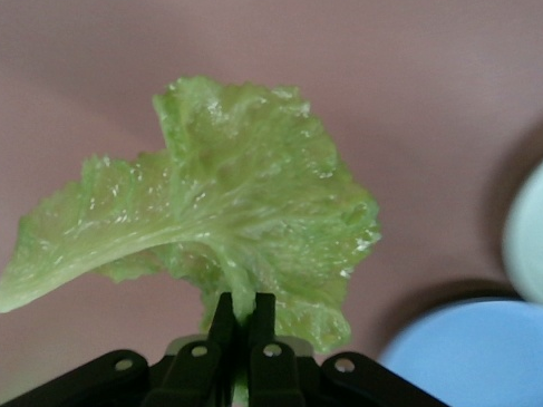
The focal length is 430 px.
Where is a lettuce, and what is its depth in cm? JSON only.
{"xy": [249, 207], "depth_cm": 15.1}
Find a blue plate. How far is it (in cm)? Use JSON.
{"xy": [516, 367], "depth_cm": 42.6}
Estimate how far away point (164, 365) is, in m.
0.120
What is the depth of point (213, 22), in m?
0.325
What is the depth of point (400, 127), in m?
0.349
